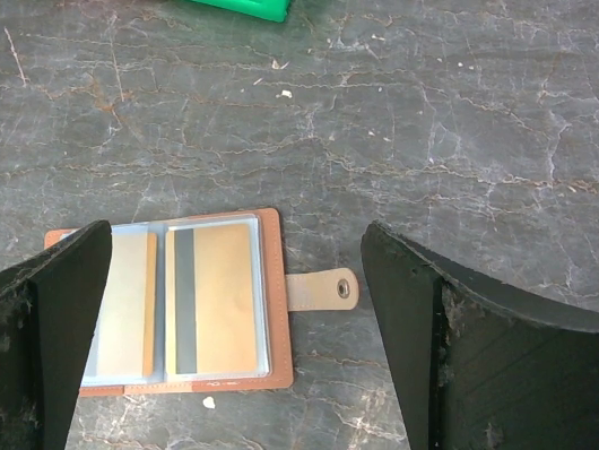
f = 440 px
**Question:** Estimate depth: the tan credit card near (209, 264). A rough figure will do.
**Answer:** About 27 centimetres.

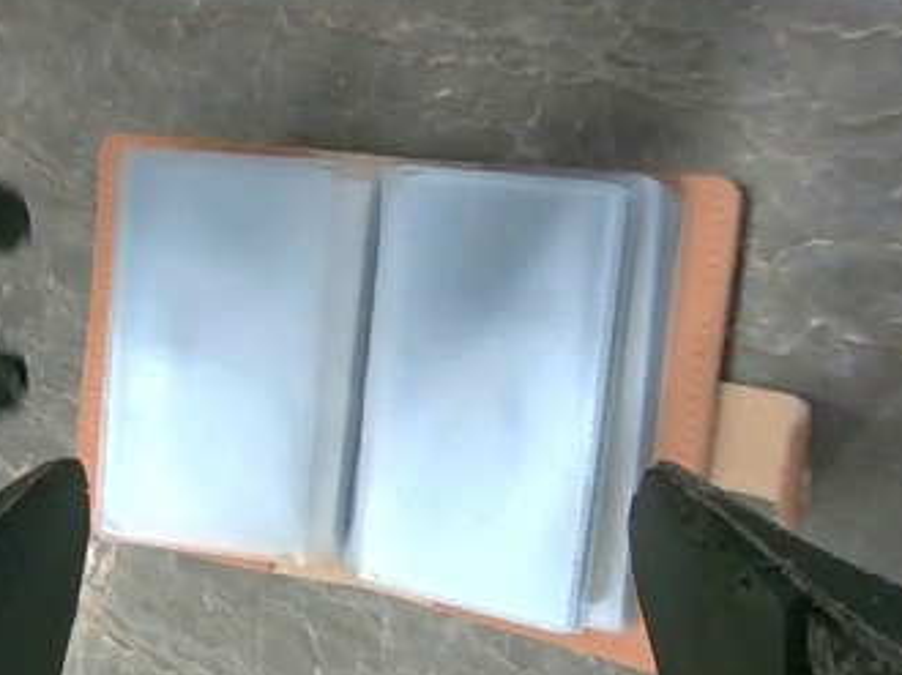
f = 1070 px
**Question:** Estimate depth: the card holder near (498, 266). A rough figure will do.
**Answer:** About 23 centimetres.

